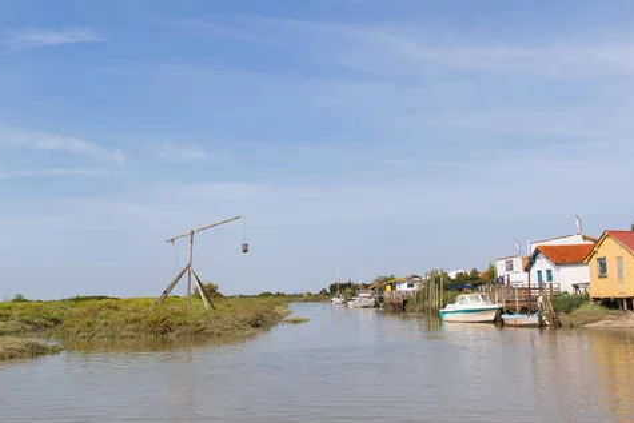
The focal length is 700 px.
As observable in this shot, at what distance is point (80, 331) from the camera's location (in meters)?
43.8

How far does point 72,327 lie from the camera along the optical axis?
45122 millimetres

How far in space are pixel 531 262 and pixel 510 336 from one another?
79.1 ft

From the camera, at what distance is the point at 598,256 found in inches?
1951

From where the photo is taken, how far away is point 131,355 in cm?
3302

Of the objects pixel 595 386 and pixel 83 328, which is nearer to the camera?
pixel 595 386

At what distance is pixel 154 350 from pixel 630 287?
97.5ft

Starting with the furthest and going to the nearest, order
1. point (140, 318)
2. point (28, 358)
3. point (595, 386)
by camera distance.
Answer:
point (140, 318) → point (28, 358) → point (595, 386)

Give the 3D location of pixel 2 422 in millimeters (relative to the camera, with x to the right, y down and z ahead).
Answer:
(-8209, 5491, 18018)

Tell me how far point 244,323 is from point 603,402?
33.5m

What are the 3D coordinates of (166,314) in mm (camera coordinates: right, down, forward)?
(-9611, 6534, 44181)

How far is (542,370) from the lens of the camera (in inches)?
1011

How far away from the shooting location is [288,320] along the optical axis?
220ft

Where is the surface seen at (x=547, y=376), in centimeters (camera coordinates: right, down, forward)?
(781, 560, 2404)

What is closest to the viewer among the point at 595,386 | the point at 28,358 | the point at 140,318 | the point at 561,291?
the point at 595,386

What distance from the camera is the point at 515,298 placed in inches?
2203

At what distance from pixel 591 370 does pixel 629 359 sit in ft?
11.1

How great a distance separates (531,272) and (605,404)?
47505mm

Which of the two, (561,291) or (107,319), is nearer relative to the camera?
(107,319)

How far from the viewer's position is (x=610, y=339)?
36001mm

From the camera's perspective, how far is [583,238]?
67.8 meters

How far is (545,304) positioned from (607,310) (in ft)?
12.9

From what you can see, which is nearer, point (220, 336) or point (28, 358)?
point (28, 358)
